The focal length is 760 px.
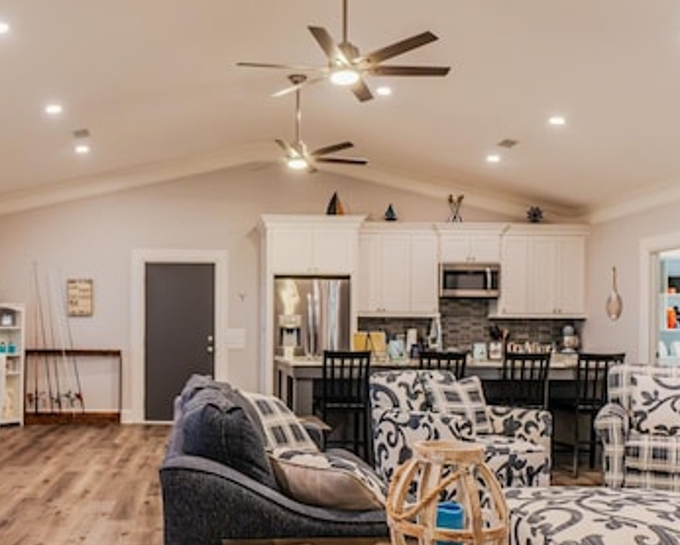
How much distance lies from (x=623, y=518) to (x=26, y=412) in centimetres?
729

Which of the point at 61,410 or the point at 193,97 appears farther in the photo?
the point at 61,410

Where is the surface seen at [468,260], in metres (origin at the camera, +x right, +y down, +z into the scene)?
(1.42, -0.11, 8.70)

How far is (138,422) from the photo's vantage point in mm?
8551

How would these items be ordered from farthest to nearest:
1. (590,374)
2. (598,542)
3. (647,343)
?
(647,343) → (590,374) → (598,542)

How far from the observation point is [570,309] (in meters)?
8.84

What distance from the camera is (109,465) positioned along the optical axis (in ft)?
19.5

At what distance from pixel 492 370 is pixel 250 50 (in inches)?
124

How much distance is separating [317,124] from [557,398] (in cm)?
358

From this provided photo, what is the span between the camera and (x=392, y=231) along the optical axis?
8599 mm

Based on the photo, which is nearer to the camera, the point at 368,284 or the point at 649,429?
the point at 649,429

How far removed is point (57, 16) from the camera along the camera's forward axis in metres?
4.57

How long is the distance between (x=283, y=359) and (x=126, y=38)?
3108 mm

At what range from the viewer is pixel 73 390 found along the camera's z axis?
856 centimetres

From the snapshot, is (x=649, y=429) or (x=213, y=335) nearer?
(x=649, y=429)

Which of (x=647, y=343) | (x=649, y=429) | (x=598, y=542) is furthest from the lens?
(x=647, y=343)

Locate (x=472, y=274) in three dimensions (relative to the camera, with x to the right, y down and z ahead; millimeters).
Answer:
(1470, 41, 8737)

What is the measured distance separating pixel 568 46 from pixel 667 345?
13.7ft

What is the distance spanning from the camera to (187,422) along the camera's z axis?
2042 millimetres

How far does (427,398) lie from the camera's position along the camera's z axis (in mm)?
4702

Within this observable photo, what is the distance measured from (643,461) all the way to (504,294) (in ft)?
14.5

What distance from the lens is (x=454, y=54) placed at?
5497mm

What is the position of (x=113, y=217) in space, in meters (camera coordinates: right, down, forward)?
(-2.66, -0.64, 8.76)
